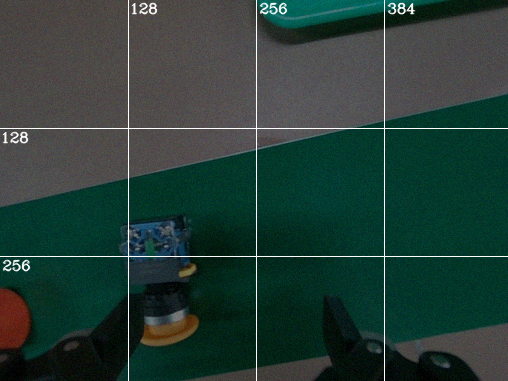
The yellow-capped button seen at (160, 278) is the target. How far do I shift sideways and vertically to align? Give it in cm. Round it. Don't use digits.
Left by four centimetres, up by one centimetre.
